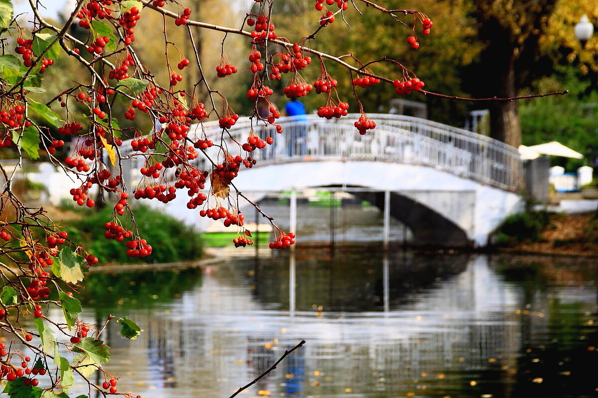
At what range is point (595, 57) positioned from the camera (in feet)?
178

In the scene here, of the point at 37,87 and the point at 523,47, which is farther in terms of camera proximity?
the point at 523,47

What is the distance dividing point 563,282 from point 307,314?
10179 millimetres

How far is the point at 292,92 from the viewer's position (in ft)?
19.0

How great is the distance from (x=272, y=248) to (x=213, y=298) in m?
24.9

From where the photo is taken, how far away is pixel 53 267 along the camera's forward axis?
568cm

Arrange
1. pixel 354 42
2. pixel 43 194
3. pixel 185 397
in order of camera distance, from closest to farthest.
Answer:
pixel 185 397 → pixel 43 194 → pixel 354 42

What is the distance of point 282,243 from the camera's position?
6121 mm

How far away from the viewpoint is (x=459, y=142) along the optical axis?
52531mm

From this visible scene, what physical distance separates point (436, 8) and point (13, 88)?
1981 inches

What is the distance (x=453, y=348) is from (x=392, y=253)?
28261 millimetres

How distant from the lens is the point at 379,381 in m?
18.5

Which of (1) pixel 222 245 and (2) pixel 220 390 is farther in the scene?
(1) pixel 222 245

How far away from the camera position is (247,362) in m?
20.0

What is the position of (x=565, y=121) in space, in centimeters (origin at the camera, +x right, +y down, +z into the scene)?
(1006, -294, 6712)

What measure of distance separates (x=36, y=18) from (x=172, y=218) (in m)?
38.0

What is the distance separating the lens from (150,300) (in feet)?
99.2

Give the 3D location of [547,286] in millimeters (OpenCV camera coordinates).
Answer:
(4857, 1710, 34812)

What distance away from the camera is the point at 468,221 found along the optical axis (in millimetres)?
50750

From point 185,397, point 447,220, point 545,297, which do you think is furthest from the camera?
point 447,220

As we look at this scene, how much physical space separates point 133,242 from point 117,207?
21 centimetres

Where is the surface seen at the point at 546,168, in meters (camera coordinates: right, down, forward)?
(7.13, -0.87, 51.31)

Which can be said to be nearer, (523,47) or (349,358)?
(349,358)
